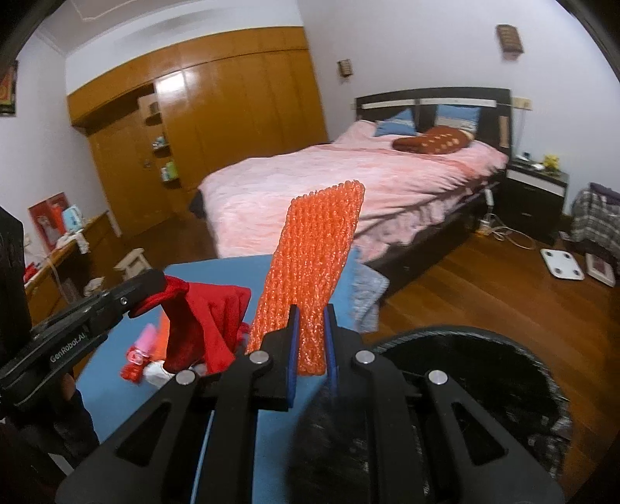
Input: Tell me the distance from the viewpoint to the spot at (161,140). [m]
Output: 2.45
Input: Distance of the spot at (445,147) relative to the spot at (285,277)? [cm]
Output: 158
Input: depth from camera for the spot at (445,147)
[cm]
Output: 125
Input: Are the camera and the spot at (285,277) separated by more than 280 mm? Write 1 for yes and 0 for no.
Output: 0
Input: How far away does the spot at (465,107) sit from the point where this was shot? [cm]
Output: 134
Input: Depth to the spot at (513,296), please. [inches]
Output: 32
